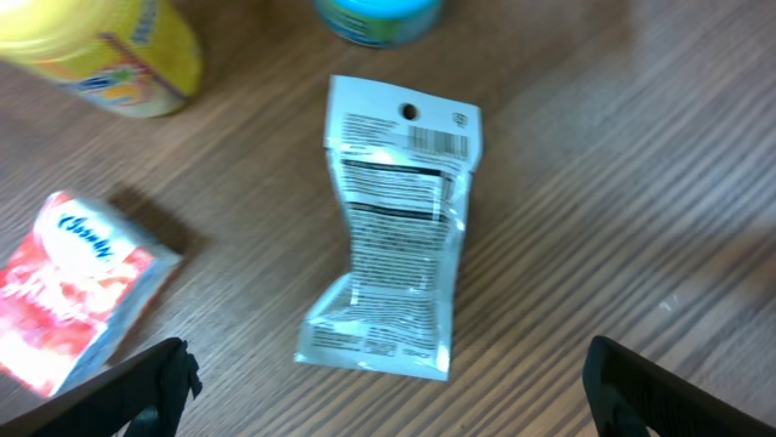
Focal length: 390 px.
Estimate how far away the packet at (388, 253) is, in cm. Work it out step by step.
True size ~ 14.0 cm
Edges: (373, 369), (410, 90)
Size in the image = sqrt((410 - 373)**2 + (369 - 90)**2) = 281 px
Depth = focal length * true size / size in the image = 390 * 14.0 / 281 = 19.4 cm
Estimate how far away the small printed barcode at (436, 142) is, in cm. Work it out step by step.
True size ~ 3.0 cm
Edges: (410, 137), (467, 149)
Size in the image = sqrt((467 - 410)**2 + (149 - 137)**2) = 58 px
Depth = focal length * true size / size in the image = 390 * 3.0 / 58 = 20.2 cm
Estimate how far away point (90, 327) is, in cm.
16.3
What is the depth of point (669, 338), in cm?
22.0
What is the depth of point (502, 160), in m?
0.214
